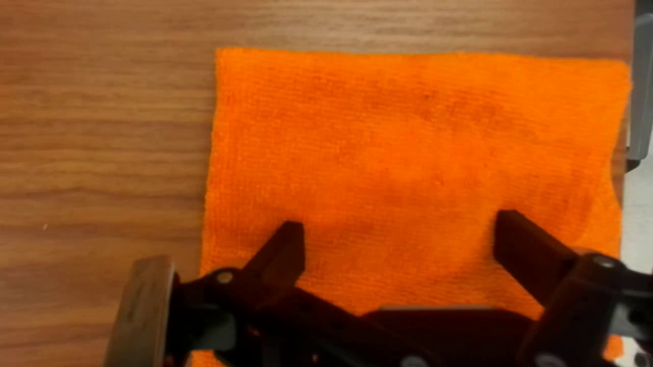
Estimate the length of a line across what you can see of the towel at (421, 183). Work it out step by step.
Real size: about 17.0 cm
Edge pixels: (207, 178), (615, 189)
Size in pixels = sqrt((615 - 207)^2 + (189 - 178)^2) = 408 px
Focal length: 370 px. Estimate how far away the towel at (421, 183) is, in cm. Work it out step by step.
Distance = focal length * real size / size in pixels = 370 * 17.0 / 408 = 15.4 cm
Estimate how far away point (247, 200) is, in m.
0.151
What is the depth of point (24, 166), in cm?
14.4
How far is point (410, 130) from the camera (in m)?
0.153
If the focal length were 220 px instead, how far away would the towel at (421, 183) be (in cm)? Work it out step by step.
Distance = focal length * real size / size in pixels = 220 * 17.0 / 408 = 9.2 cm
